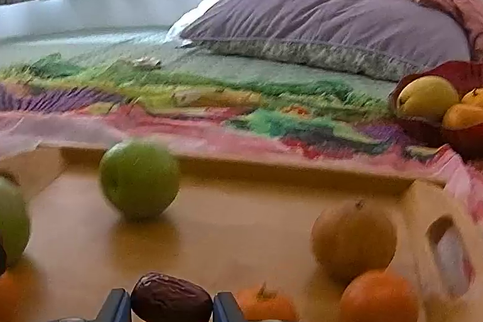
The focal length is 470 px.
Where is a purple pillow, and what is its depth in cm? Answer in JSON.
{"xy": [304, 12], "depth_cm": 93.7}
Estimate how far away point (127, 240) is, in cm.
31.6
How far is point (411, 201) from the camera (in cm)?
33.8
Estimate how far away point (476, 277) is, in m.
0.214
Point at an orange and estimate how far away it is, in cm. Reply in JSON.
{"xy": [382, 301], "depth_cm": 20.1}
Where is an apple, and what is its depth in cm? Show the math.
Pixel: (141, 176)
Edges: (111, 148), (168, 206)
Apparent size = √((168 − 111)² + (206 − 148)²) = 81 px
True size ≈ 5.7 cm
Depth = focal length × true size / apparent size = 470 × 5.7 / 81 = 33.1 cm
